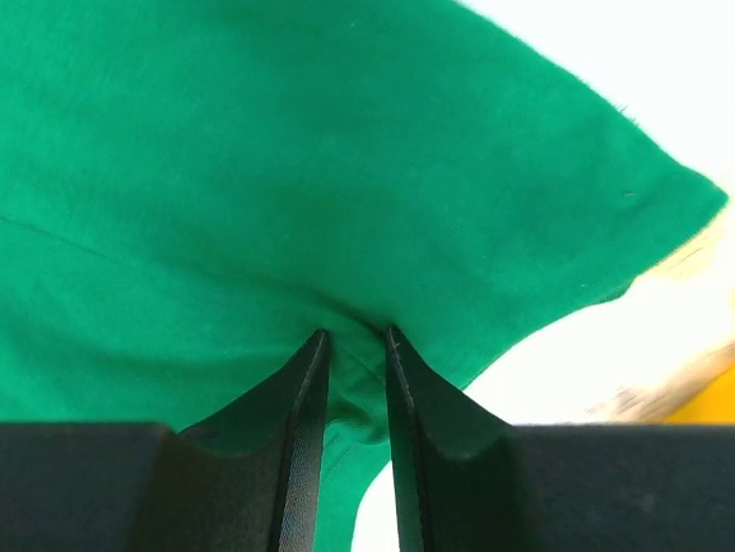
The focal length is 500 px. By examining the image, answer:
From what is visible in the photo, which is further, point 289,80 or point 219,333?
point 219,333

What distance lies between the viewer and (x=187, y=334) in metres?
0.142

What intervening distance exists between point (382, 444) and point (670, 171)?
0.408 feet

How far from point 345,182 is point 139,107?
0.165 ft

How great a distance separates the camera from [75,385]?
0.489 feet

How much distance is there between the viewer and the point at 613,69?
11.9 cm

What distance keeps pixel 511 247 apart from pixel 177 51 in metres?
0.096

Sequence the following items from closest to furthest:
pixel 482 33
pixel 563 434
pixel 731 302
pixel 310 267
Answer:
pixel 563 434
pixel 482 33
pixel 310 267
pixel 731 302

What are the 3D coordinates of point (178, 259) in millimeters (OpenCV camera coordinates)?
(-49, -4, 130)

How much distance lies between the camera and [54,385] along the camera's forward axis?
0.148 m

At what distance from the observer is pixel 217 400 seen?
0.513 ft

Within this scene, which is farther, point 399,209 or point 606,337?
point 606,337

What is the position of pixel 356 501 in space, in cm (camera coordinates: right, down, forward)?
(-0.4, 8.7, 19.3)

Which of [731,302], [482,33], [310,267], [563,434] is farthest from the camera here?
[731,302]

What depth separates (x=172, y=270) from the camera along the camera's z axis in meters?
0.132

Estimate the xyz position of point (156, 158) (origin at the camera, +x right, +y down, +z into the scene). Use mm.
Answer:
(-50, -28, 117)

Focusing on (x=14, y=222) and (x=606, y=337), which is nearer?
(x=14, y=222)

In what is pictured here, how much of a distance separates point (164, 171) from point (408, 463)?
8.7 centimetres

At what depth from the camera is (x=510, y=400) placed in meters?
0.175

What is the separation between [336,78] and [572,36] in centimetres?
5.5

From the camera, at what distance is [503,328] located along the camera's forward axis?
0.505ft

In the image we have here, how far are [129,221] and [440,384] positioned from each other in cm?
8.6

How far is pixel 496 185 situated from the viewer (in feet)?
0.427
